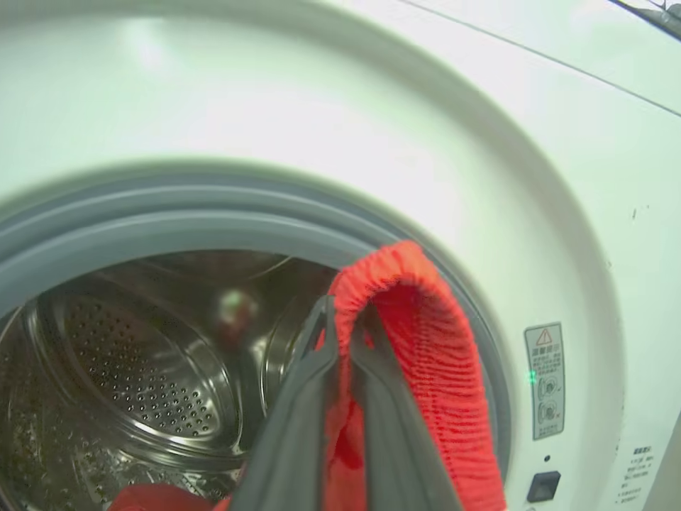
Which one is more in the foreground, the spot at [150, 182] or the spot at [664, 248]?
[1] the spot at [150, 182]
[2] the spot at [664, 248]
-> [1]
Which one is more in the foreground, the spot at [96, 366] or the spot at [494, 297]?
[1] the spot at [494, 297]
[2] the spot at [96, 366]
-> [1]
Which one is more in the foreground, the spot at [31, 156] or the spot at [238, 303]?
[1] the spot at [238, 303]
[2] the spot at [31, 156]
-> [2]
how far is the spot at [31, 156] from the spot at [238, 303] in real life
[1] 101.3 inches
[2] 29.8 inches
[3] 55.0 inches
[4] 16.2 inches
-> [4]
